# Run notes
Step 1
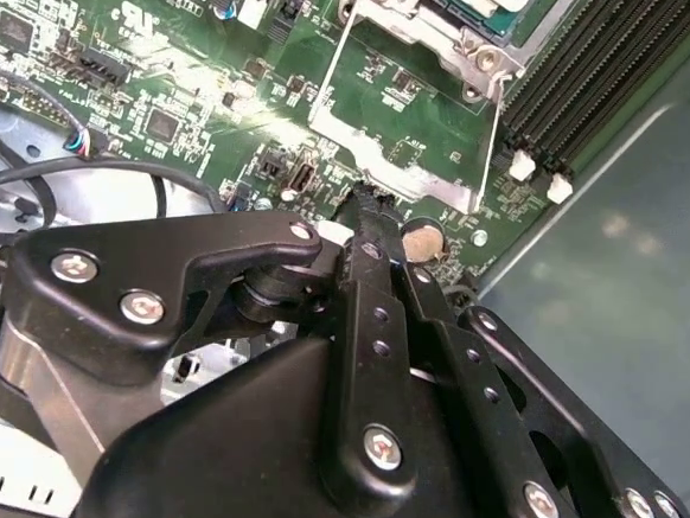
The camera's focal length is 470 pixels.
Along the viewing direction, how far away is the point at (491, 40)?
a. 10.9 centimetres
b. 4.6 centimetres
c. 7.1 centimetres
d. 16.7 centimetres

d. 16.7 centimetres

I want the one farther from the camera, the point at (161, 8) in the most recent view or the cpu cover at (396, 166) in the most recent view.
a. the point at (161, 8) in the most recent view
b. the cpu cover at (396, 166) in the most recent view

b. the cpu cover at (396, 166) in the most recent view

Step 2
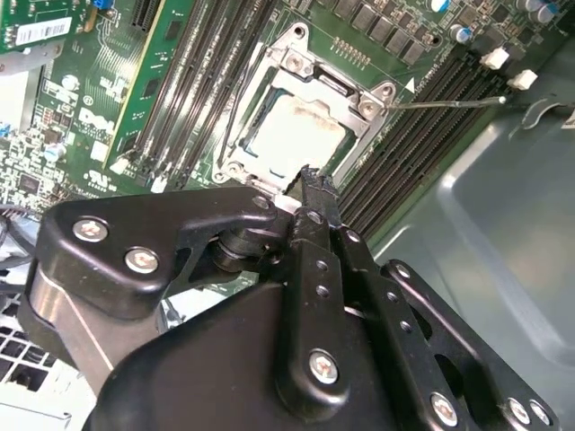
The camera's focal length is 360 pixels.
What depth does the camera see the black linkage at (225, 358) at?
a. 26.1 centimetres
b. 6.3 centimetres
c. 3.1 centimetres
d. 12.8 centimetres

b. 6.3 centimetres

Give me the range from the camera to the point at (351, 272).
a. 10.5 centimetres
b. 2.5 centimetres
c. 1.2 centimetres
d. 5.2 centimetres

a. 10.5 centimetres

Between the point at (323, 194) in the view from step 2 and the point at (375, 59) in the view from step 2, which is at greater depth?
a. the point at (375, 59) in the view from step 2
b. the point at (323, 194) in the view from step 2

a. the point at (375, 59) in the view from step 2

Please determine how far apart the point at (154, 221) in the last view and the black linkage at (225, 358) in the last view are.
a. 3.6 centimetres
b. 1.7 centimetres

a. 3.6 centimetres

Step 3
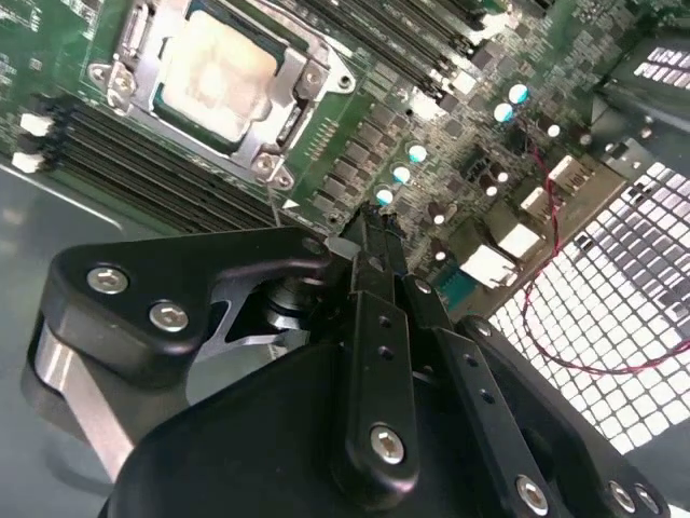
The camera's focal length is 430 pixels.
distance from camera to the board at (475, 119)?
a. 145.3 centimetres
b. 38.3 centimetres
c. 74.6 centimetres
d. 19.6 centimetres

d. 19.6 centimetres

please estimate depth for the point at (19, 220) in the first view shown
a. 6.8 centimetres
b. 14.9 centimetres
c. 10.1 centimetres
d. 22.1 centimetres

d. 22.1 centimetres

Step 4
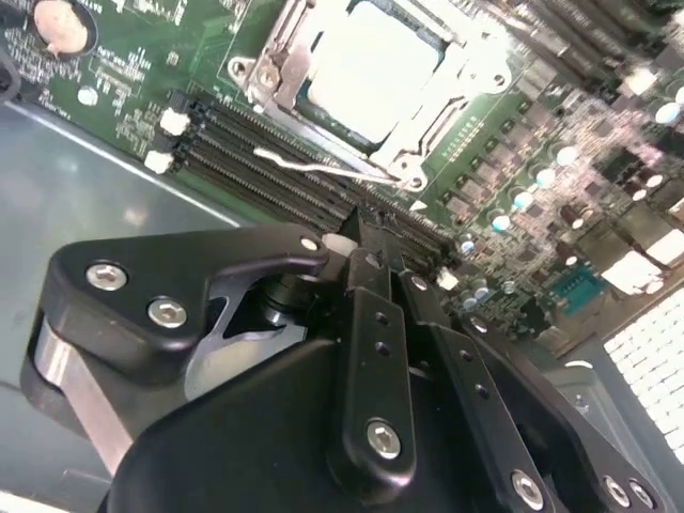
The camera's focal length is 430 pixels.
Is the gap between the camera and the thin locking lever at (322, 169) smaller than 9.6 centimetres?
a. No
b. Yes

a. No

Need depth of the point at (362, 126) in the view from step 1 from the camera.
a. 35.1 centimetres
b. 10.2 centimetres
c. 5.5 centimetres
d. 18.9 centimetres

d. 18.9 centimetres

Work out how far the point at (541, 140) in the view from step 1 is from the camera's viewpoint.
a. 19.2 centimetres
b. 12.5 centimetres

a. 19.2 centimetres

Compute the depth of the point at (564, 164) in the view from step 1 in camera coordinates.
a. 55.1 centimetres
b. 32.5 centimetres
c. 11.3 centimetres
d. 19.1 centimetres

d. 19.1 centimetres

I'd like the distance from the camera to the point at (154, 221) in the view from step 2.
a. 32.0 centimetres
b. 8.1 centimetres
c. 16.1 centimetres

b. 8.1 centimetres

